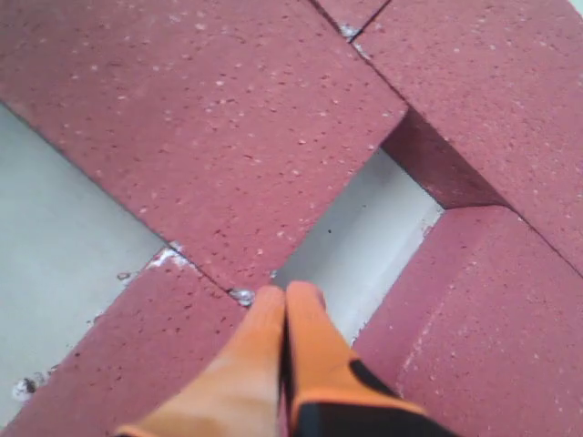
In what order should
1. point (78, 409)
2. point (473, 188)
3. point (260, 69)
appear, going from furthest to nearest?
1. point (473, 188)
2. point (260, 69)
3. point (78, 409)

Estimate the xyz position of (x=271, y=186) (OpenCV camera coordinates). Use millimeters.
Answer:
(-8, -5, 190)

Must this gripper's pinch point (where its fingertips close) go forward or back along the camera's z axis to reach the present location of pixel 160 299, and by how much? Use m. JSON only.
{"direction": "forward", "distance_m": 0.052}

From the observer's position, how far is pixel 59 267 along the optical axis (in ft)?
0.672

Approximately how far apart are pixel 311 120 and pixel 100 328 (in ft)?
0.389

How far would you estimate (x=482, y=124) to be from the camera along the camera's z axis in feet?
0.730

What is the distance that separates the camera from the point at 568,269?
0.751 ft

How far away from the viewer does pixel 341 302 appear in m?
0.239

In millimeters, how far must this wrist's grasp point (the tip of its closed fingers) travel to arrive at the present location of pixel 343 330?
127

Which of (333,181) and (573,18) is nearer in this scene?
(333,181)

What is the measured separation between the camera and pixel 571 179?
0.235 m

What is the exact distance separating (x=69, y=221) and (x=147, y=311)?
6.8cm

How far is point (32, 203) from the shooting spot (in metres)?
0.204

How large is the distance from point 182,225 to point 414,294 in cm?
12.1

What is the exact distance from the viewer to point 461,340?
0.206 metres

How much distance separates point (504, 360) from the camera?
21.2 cm

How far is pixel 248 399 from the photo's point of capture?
0.067 m

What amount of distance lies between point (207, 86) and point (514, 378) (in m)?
0.193

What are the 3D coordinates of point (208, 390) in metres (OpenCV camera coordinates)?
(-0.013, 0.030, 0.070)

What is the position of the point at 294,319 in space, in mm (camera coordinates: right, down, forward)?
(1, 25, 95)

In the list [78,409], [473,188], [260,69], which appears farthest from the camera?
[473,188]

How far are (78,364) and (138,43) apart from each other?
12.4 centimetres

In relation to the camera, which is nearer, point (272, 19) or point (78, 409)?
point (78, 409)

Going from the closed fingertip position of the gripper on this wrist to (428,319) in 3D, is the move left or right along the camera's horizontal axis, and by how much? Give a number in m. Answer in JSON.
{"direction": "right", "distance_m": 0.063}

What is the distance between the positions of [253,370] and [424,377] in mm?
149

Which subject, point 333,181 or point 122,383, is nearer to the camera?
point 122,383

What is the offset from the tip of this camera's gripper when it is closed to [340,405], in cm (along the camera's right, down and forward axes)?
(0.8, -0.2, -5.4)
